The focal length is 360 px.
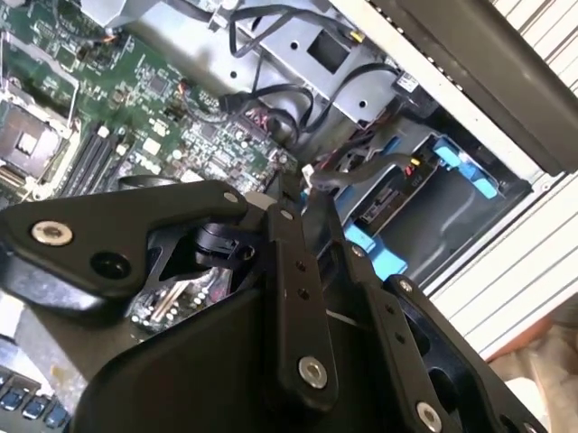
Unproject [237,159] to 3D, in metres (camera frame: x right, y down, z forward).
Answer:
(-0.048, -0.055, 0.345)

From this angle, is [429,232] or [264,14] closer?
[264,14]

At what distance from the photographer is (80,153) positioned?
33.2 centimetres

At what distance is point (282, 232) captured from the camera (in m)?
0.108

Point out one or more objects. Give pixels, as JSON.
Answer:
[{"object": "white-tipped connector", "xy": [309, 171]}]

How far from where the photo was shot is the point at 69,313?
64 millimetres

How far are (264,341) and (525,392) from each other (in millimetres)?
690

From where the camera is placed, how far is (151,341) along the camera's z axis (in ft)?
0.211

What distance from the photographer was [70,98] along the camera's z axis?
319 millimetres

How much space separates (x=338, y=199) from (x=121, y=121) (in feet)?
0.702

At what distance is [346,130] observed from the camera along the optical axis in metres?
0.349

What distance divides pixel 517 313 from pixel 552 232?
0.119 metres

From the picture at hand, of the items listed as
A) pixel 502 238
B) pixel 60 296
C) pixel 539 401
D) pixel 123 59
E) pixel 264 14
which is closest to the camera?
pixel 60 296

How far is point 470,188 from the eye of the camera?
259 mm

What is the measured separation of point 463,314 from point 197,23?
0.449 meters

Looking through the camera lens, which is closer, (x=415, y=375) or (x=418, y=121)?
(x=415, y=375)

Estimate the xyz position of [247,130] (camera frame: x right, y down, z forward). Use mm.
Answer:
(-38, -79, 331)

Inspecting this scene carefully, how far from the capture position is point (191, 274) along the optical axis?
10.2 cm
